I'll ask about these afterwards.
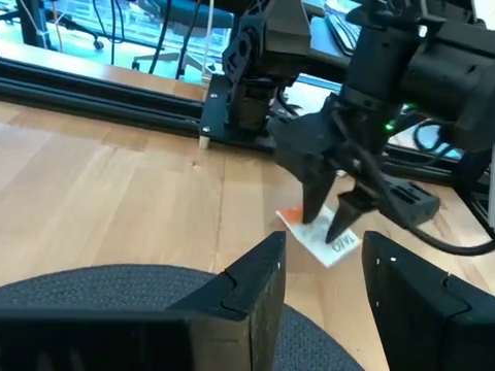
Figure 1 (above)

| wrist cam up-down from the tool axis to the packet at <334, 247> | Down: 0.125 m. |
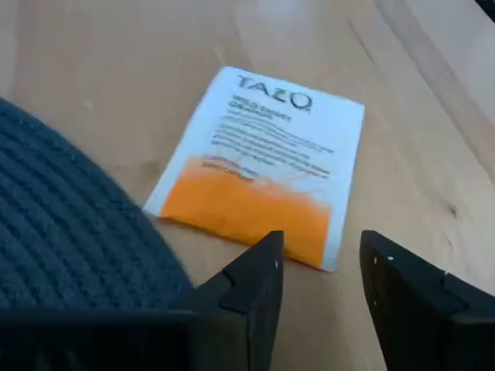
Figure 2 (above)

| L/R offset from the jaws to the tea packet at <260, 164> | Left: 0.024 m. |
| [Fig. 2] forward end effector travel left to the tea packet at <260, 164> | 0.032 m. |
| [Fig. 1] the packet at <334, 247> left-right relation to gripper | Right. |
